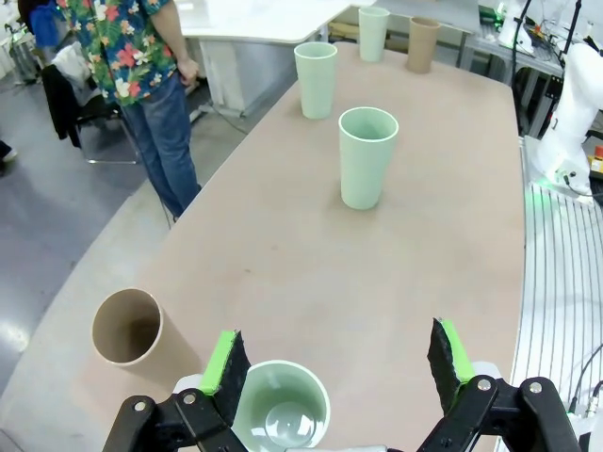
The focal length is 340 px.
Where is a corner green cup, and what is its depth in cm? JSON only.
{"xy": [315, 56], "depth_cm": 68.4}
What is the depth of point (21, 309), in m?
1.424
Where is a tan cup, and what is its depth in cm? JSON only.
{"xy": [424, 28], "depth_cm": 76.8}
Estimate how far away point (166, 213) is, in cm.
179.8
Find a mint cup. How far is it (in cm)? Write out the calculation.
Location: (367, 127)
Edge pixels: (340, 158), (390, 158)
Apparent size = 390 - 340 = 50 px
Actual size ≈ 7.6 cm
Distance from the camera = focal length × actual size / apparent size = 340 × 7.6 / 50 = 51.7 cm
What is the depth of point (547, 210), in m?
0.756
